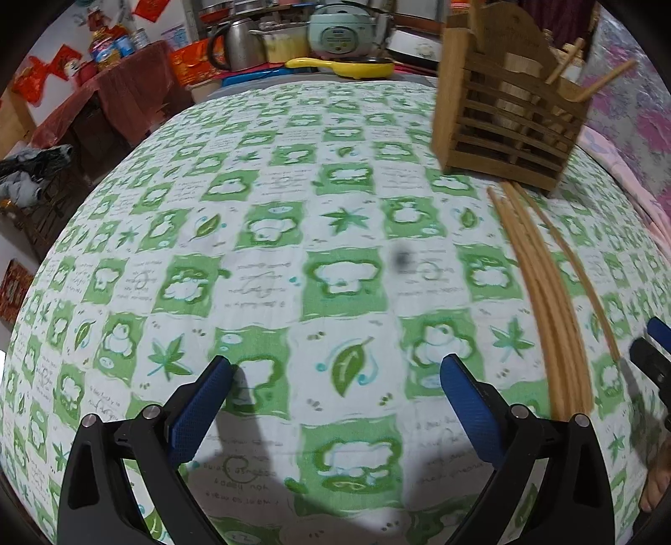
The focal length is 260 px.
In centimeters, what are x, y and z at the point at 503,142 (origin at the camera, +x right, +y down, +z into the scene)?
(15.0, -12.9, 17.0)

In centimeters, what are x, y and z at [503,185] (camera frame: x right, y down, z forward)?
(15.7, -9.5, 19.4)

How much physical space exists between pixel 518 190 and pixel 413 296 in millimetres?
177

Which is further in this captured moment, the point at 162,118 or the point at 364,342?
the point at 162,118

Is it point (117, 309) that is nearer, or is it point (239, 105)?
point (117, 309)

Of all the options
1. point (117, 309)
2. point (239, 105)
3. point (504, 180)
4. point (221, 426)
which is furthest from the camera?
point (239, 105)

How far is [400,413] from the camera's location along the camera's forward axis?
101 mm

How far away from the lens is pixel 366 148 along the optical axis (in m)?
0.22

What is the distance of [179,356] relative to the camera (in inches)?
4.44

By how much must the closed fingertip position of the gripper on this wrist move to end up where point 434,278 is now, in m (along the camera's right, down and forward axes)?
(0.056, -0.039, 0.009)

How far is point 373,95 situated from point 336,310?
1.272ft

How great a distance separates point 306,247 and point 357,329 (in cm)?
5.9

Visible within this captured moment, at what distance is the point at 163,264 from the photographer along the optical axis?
0.481 ft

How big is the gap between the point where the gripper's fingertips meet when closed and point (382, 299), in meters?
0.04

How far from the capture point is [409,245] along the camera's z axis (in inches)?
6.02

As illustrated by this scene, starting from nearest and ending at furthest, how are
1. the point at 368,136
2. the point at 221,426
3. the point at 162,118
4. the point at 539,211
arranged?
the point at 221,426 → the point at 539,211 → the point at 368,136 → the point at 162,118

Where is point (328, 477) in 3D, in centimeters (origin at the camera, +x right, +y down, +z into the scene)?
(-0.4, 7.9, 8.5)

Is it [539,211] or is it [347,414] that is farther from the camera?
[539,211]

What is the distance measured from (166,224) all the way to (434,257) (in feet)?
0.65

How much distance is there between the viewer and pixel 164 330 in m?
0.12

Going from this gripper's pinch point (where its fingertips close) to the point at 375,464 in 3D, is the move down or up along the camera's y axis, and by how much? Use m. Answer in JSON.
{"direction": "down", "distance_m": 0.040}

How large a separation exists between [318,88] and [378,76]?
0.650ft

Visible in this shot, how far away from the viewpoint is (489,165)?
0.19 meters

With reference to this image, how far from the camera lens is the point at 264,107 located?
0.32 metres

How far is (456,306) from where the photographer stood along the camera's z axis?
0.13m

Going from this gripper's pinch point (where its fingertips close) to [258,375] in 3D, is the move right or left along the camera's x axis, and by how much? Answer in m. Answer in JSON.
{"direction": "left", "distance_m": 0.036}

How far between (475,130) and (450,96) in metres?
0.04
